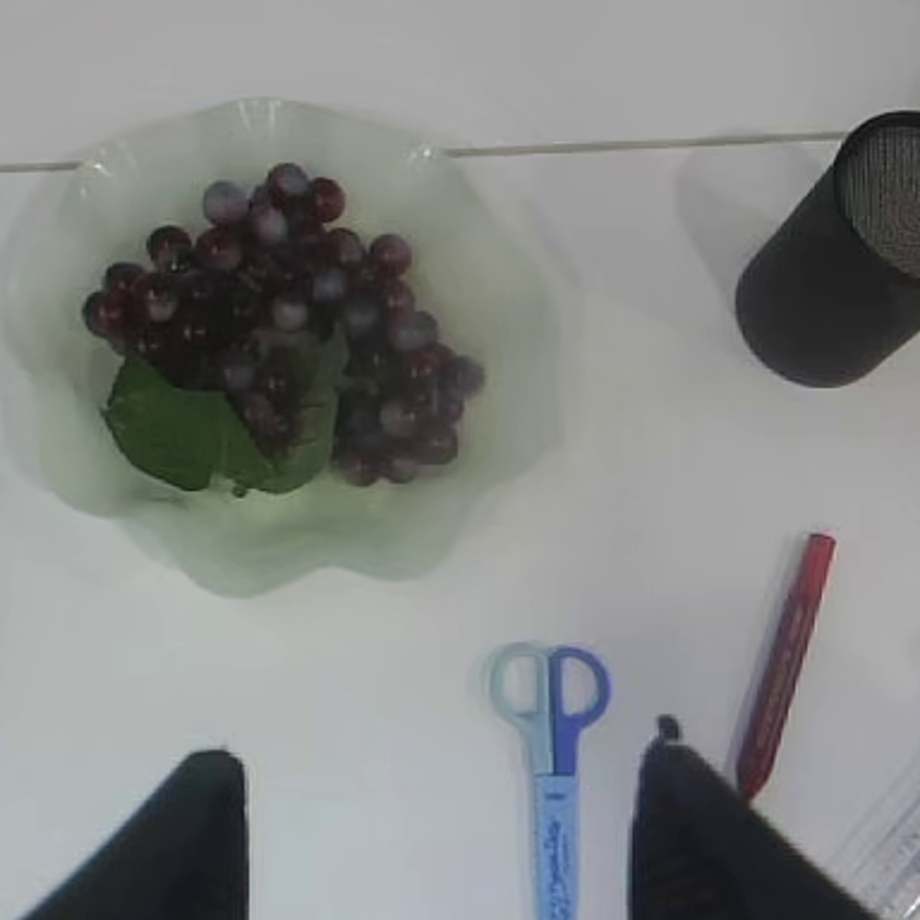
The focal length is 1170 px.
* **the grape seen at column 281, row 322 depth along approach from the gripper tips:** 0.39 meters
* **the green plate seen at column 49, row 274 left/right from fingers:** left 0.15 meters
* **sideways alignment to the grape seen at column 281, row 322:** left 0.06 meters
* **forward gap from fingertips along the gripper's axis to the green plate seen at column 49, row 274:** 0.37 meters
